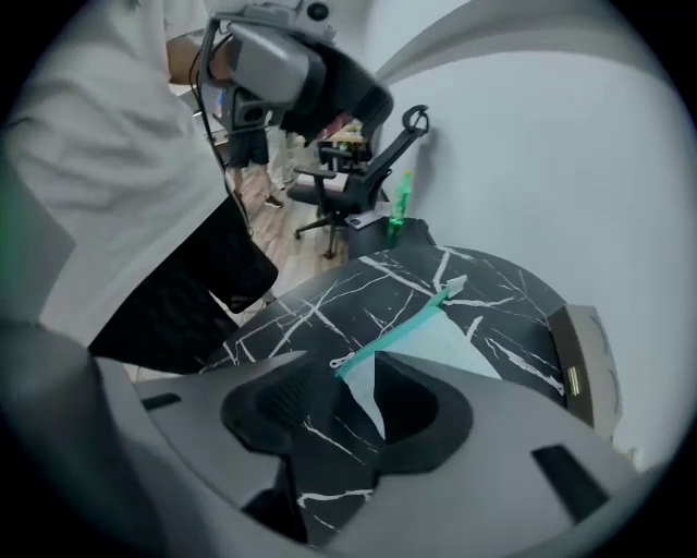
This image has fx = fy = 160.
Okay, how far behind the surface at (427, 350) does the surface at (295, 275) sit, in inches? It's 38.9 in deeper.
Give me the depth of the surface at (404, 190). In inches, please. About 23.2 in.
Could you estimate how far the surface at (389, 245) is from the camera, in inches? 24.6 in.
Let me know the depth of the surface at (480, 307). In inches, please. It's about 7.8 in away.
What distance separates the surface at (294, 314) from the camera, in inches? Maybe 7.5 in.
In the actual world, the surface at (389, 245) is how far from the surface at (349, 244), in inches? Estimated: 6.2 in.
Find out if the surface at (349, 244) is farther than 46 in from the camera No.
